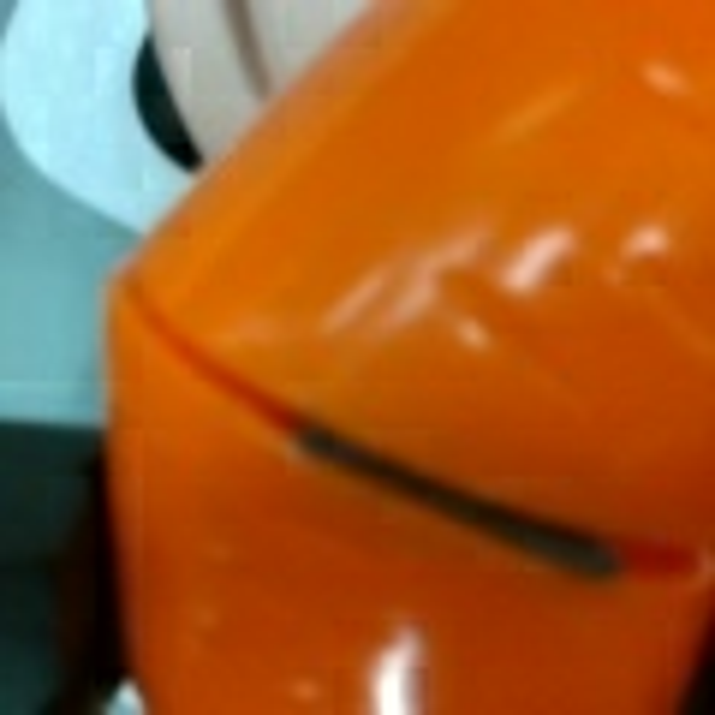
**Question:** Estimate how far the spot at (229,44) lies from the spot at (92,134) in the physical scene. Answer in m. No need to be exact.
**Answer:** roughly 0.04 m

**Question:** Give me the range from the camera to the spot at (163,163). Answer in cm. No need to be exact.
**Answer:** roughly 15 cm

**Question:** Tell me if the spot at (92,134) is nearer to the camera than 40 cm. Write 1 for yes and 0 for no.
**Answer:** 1

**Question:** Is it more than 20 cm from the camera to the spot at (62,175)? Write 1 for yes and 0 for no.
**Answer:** 0

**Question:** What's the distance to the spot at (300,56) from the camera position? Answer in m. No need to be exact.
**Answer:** roughly 0.14 m

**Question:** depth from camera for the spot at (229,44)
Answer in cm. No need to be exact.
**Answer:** roughly 13 cm

